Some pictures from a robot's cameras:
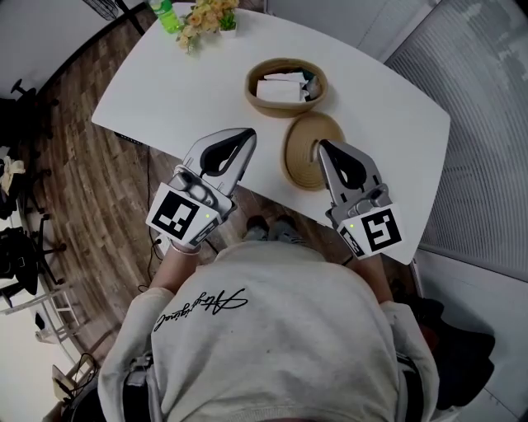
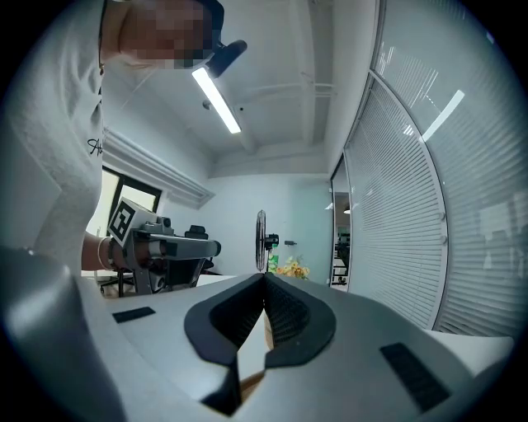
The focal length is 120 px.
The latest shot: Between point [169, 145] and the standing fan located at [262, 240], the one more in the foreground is the standing fan located at [262, 240].
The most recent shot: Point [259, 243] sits 5ft from the camera.
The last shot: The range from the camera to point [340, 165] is 6ft.
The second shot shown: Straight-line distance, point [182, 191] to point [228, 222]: 4ft.
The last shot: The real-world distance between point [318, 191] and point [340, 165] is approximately 2ft.
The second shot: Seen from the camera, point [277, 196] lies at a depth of 9ft.
